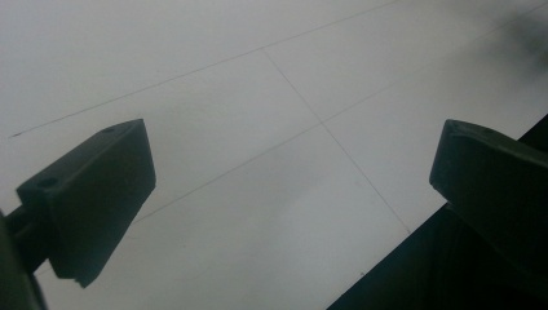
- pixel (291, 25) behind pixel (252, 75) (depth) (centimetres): 3.8
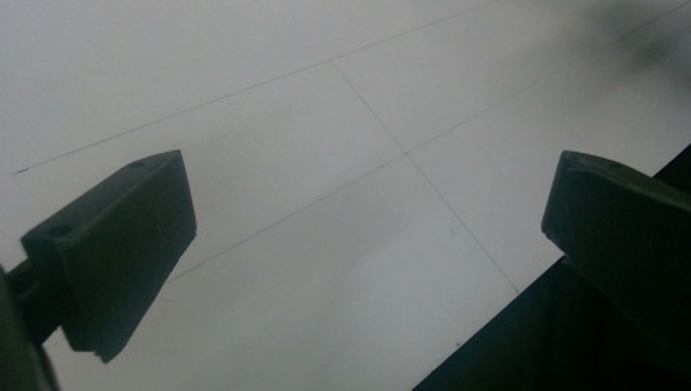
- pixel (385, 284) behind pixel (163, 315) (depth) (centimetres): 2.6
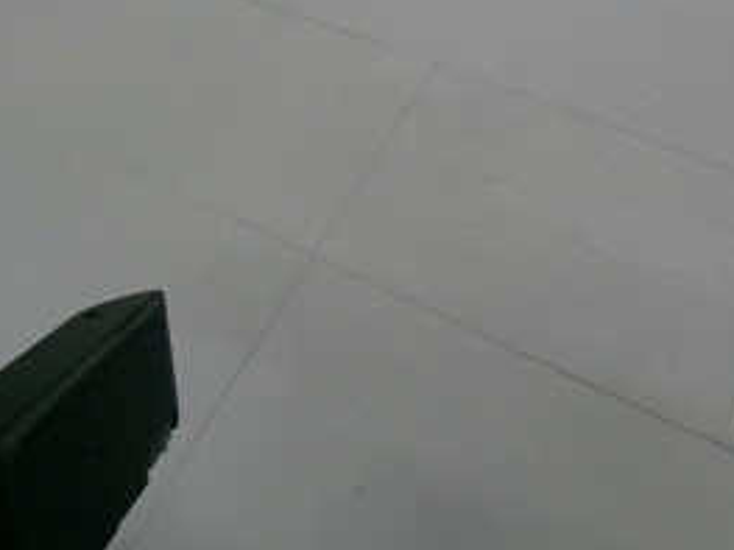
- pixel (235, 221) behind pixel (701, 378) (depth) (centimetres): 4.2
